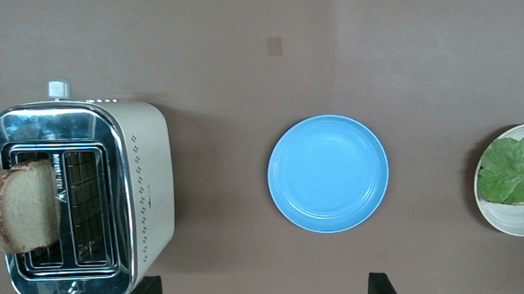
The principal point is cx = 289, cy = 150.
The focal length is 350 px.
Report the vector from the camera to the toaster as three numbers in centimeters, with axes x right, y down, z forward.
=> -20.9, -0.5, 39.3
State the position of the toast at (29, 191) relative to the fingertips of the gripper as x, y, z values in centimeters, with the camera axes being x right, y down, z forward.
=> -28.1, -1.7, 22.1
